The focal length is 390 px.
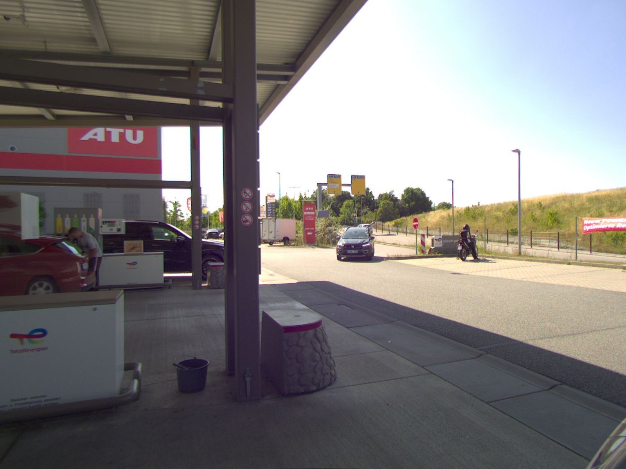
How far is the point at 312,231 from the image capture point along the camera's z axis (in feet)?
112

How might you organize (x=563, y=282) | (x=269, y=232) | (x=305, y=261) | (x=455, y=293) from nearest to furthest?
(x=455, y=293), (x=563, y=282), (x=305, y=261), (x=269, y=232)

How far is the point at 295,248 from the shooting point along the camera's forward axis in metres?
28.9

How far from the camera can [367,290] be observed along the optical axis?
9.64 metres

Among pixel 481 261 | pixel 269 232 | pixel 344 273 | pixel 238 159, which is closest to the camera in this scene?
pixel 238 159

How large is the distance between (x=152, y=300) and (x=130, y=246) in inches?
88.6

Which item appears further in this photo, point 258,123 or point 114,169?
point 114,169

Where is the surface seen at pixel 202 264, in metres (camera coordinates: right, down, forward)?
(-3.40, 0.91, 12.10)

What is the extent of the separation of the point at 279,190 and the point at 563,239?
29299 millimetres

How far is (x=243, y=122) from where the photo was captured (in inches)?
136

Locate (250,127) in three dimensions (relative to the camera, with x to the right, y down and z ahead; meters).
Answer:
(-0.56, -0.92, 3.47)

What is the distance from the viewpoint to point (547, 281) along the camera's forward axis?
10931 mm

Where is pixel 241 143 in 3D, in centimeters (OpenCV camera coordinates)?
(-63, -77, 343)

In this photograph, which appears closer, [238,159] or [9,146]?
[238,159]

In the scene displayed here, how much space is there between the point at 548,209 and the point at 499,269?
36877mm

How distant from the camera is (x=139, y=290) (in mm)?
9741

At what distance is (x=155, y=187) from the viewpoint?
1046 cm

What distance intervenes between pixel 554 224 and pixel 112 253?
44117mm

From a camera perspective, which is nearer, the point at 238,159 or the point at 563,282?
the point at 238,159

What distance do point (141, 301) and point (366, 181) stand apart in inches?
2135

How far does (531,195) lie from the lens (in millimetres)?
55125

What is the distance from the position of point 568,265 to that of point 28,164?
30.7 m

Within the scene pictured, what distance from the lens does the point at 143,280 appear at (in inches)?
386
